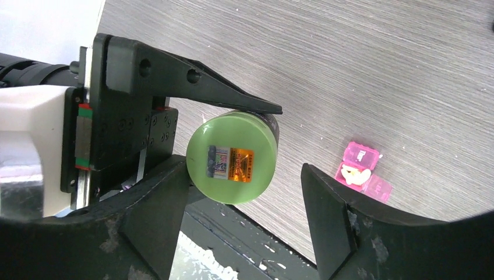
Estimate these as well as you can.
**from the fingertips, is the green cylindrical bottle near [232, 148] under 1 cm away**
nope

